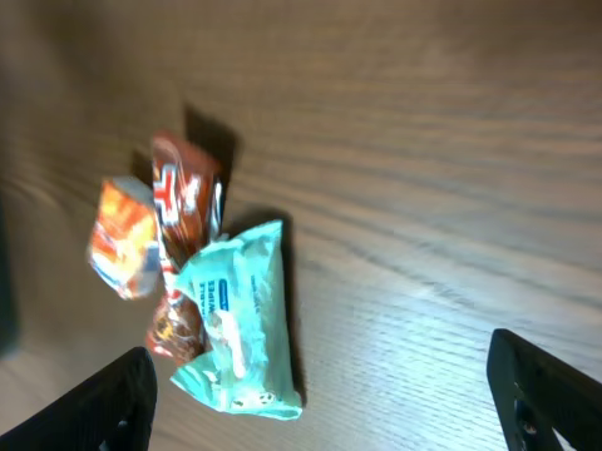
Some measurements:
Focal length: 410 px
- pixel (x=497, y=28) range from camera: 0.163 meters.
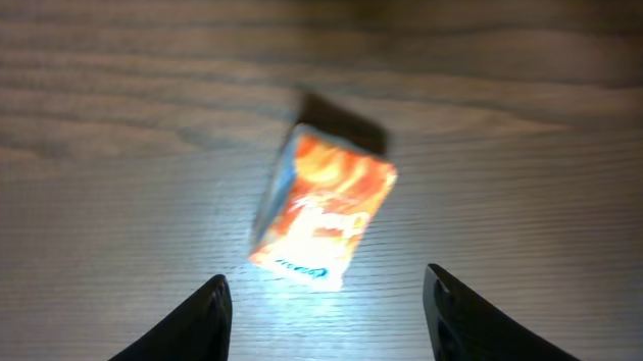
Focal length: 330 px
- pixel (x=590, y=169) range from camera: 0.187 meters.
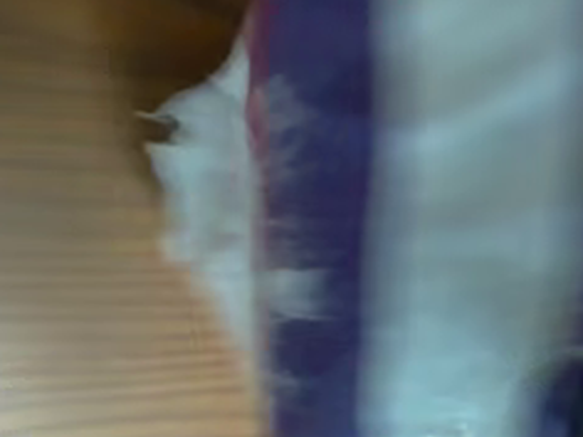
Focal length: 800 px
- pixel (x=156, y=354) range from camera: 0.189 meters.
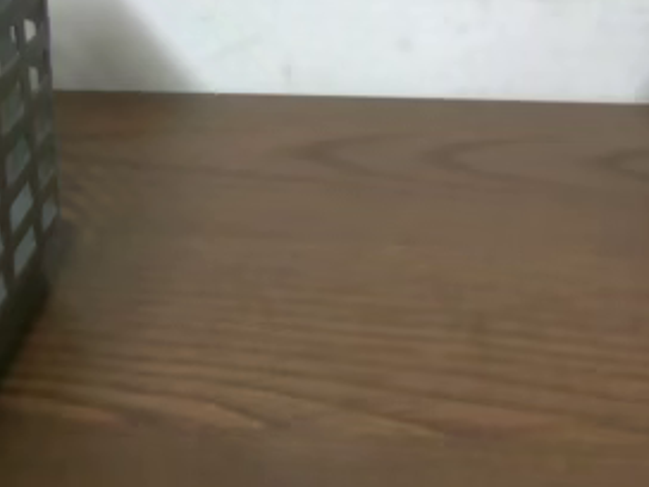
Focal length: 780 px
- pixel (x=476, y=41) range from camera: 0.578 meters.
